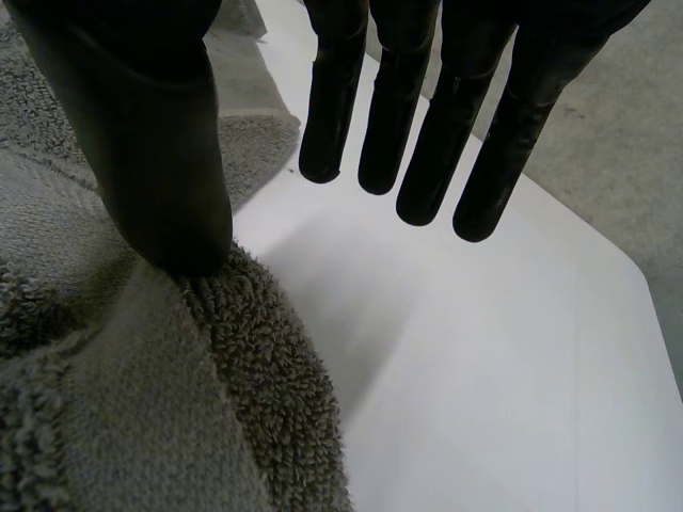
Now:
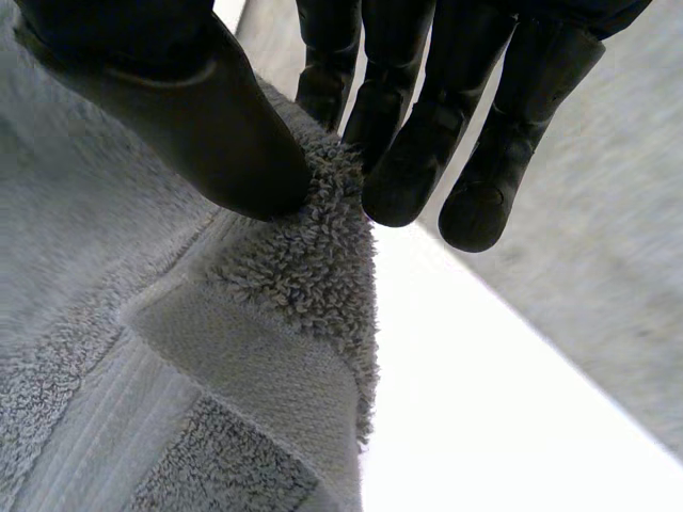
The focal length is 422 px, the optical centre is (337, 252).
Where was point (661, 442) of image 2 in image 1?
[580, 215]
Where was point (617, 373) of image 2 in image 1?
[544, 158]
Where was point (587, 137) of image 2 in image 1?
out of view
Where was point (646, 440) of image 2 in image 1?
[569, 213]
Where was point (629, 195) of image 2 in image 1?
out of view
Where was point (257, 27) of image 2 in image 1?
out of view
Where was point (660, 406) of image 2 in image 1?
[581, 182]
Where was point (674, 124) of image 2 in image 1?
out of view
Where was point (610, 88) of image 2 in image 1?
out of view
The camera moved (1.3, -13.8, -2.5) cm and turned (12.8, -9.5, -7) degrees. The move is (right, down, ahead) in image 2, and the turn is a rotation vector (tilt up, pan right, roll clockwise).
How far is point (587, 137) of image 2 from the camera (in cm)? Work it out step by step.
Same point in image 1: out of view, so can't triangulate
Estimated depth ~ 58.3 cm
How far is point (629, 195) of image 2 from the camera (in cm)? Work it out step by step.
Same point in image 1: out of view, so can't triangulate
Estimated depth ~ 56.5 cm
